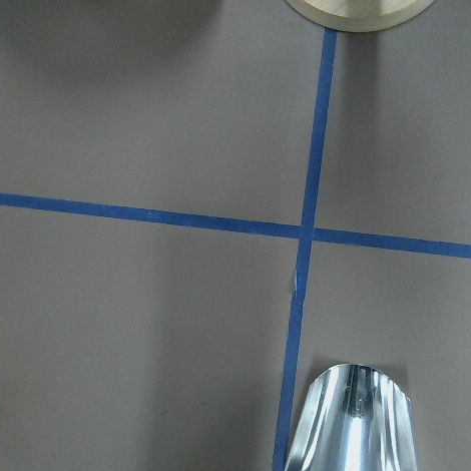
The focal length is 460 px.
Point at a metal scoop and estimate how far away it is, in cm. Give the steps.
Position in the image: (353, 436)
Opposite edges: (299, 422), (411, 422)
Apparent span = 411 - 299 = 112 px
True span ≈ 8.0 cm
Distance from the camera = focal length · true span / apparent span = 460 · 8.0 / 112 = 32.9 cm
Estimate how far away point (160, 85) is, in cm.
36.7
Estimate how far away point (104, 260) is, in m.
0.37
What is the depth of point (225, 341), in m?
0.35
